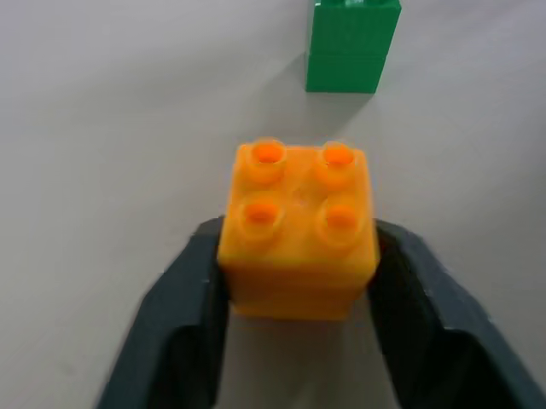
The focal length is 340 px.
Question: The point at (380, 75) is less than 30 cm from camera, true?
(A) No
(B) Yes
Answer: (B) Yes

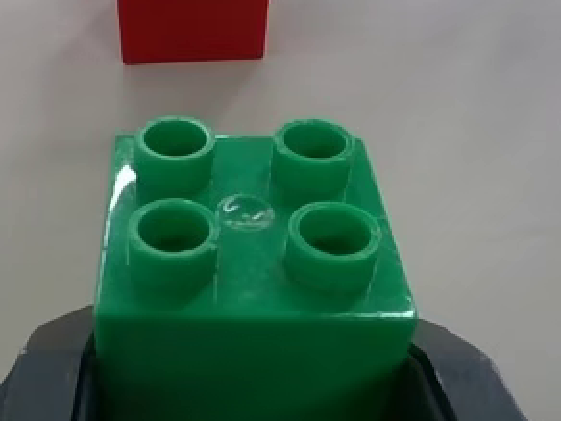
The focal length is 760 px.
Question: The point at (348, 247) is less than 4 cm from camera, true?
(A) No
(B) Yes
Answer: (A) No

